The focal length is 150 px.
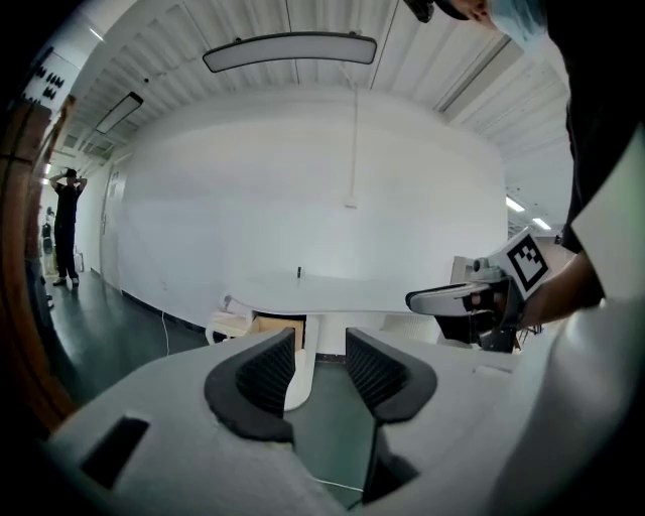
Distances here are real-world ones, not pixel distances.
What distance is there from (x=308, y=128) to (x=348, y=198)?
0.689 meters

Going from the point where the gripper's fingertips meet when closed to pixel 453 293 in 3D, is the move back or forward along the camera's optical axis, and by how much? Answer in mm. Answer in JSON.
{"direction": "forward", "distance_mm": 35}

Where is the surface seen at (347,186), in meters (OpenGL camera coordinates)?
(0.185, 0.520, -1.076)

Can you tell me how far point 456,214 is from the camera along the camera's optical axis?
1.098 m

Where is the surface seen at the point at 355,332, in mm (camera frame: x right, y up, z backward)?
(23, -54, -101)

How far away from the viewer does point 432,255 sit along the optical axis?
3.691ft

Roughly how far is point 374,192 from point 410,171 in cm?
40.0

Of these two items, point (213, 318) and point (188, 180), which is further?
point (188, 180)

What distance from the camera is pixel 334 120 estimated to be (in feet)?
3.367

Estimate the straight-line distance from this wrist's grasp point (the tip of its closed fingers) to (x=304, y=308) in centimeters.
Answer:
47.8

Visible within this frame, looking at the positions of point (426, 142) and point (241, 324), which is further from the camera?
point (426, 142)

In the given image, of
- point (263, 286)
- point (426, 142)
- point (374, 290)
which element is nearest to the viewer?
point (263, 286)

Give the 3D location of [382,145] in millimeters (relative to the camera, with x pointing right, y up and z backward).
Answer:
(495, 914, -1047)

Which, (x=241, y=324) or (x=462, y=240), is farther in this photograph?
(x=462, y=240)

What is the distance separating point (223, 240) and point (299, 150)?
0.941 metres

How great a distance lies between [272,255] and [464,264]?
5.179 ft

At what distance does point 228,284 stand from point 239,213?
1.937 feet

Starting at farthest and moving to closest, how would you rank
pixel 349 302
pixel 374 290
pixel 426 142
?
pixel 426 142, pixel 374 290, pixel 349 302

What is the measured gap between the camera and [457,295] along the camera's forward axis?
0.463 feet

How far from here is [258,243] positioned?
3.624 feet

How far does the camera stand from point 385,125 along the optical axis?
1.030 meters

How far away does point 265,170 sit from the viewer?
105.9 cm

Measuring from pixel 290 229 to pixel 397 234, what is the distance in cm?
81.8

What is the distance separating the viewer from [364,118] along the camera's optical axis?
1024 millimetres

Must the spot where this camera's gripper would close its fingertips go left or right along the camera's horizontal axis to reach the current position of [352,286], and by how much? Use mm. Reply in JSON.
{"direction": "right", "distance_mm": 176}

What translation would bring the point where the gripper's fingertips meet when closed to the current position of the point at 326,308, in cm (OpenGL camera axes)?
(0.6, -15.3, -46.6)

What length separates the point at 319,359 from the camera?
1.221m
